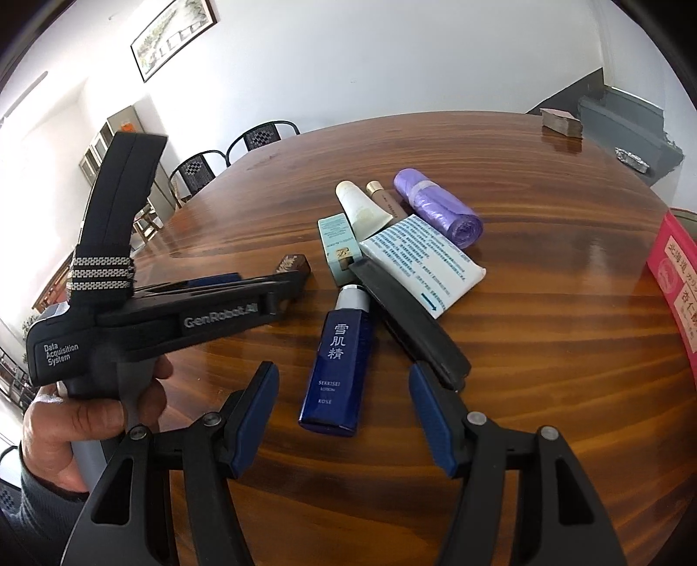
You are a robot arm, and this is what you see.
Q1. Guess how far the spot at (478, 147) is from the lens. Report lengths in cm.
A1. Approximately 33.0 cm.

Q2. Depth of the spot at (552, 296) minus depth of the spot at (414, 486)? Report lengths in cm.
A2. Approximately 4.2 cm.

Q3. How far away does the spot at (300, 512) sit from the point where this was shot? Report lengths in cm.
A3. Approximately 9.7 cm.

